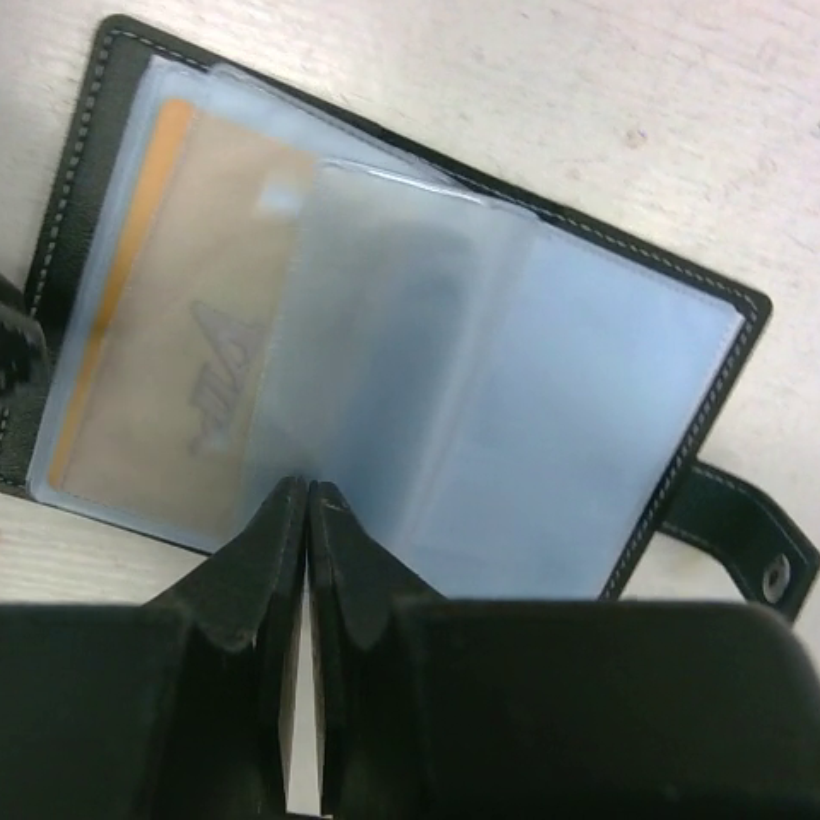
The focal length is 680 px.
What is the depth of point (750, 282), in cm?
15.7
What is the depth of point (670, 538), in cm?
17.4
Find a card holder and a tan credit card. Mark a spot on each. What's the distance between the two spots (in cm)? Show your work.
Card holder: at (723, 516), depth ~ 16.4 cm
Tan credit card: at (161, 402), depth ~ 15.3 cm
Gap across the image ~ 13.8 cm
Depth gap = 16.4 - 15.3 = 1.1 cm
Straight-line distance = sqrt(gap across the image**2 + depth gap**2) = sqrt(13.8**2 + 1.1**2) = 13.8 cm
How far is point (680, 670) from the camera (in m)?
0.032
